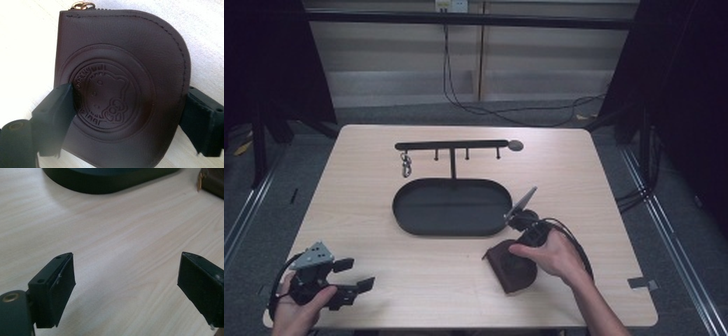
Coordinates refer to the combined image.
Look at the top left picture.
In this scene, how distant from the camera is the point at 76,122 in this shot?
0.105 meters

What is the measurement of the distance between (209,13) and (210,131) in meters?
0.073

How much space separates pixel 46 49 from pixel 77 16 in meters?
0.057

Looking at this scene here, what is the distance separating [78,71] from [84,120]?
1.31 inches

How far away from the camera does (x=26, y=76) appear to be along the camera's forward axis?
143 mm

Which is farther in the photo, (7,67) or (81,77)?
(7,67)

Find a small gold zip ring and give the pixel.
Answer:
(82, 4)

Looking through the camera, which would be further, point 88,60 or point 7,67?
point 7,67

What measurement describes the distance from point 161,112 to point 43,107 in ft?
0.210

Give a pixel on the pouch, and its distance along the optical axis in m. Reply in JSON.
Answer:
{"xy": [119, 87], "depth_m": 0.091}

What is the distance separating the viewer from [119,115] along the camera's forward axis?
96 mm

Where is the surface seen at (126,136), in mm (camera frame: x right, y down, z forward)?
(9, 34, 98)

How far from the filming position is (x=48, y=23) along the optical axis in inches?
4.92

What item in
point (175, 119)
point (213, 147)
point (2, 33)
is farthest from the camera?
point (2, 33)

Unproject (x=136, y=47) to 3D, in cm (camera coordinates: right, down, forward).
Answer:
(1.4, -2.0, 8.4)

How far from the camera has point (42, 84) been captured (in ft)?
0.459

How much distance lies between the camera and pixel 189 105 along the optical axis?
7.6 centimetres

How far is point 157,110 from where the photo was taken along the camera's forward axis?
9.0 centimetres

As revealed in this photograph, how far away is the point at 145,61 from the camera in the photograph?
0.277 feet
